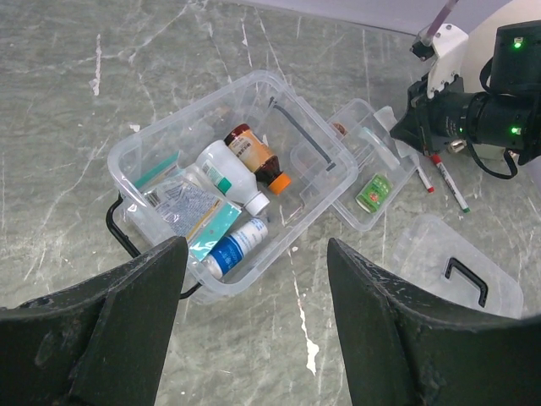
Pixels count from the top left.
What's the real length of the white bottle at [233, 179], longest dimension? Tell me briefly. Looks like 3.9 inches.
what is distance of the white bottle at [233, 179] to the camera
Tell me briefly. 15.7 inches from the camera.
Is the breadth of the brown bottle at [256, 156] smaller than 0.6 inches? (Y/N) N.
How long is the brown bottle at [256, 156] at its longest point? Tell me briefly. I'd guess 3.9 inches.
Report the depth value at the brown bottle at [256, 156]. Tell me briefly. About 16.6 inches from the camera.
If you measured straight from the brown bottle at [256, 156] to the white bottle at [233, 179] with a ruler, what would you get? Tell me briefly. approx 1.9 inches
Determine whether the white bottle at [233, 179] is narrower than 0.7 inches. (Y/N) N.
